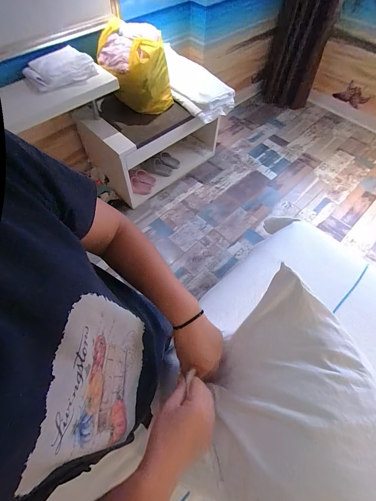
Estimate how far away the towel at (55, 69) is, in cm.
103.6
